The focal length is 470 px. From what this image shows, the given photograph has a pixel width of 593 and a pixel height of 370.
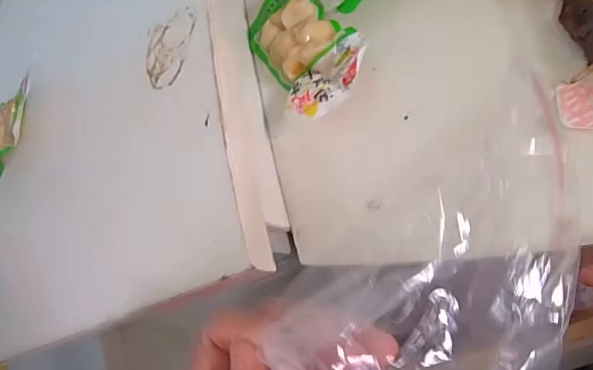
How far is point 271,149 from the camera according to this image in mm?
355

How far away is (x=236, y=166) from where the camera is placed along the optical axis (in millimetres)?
254

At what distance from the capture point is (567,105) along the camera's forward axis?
0.864ft

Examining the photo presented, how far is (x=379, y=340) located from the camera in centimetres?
16.6

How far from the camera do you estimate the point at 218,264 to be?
0.244 metres

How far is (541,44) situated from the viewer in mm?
278
